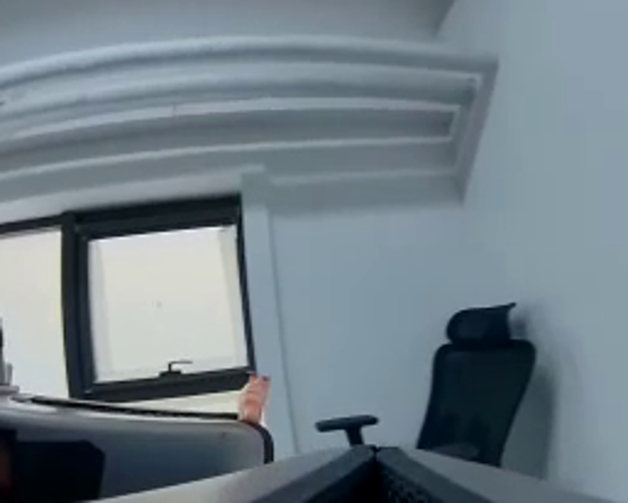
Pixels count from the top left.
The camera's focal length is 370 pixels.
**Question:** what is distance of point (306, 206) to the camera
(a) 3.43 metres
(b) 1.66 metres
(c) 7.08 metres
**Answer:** b

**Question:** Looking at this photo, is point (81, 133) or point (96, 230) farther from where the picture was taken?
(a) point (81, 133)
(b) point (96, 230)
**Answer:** b

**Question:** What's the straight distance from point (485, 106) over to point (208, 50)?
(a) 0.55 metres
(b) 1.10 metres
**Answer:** b

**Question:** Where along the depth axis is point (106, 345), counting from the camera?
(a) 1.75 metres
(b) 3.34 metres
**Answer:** a

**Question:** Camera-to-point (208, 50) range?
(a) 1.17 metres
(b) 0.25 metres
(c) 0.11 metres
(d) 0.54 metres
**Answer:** a

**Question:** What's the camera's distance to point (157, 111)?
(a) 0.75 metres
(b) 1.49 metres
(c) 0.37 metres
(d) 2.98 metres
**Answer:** b

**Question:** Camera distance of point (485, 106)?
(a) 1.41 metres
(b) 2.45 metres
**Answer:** a

